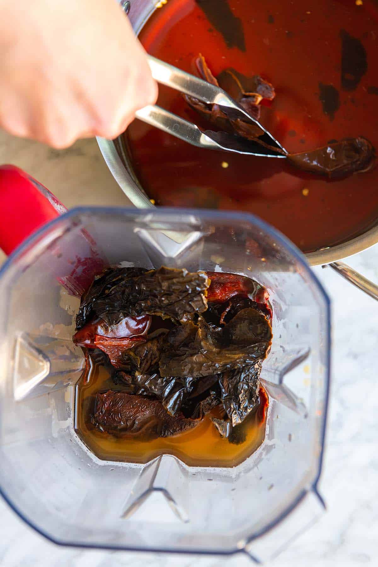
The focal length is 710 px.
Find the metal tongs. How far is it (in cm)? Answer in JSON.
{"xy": [207, 98], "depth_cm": 40.6}
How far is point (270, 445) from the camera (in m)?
0.380
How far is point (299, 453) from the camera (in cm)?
35.3
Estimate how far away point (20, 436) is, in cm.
36.0
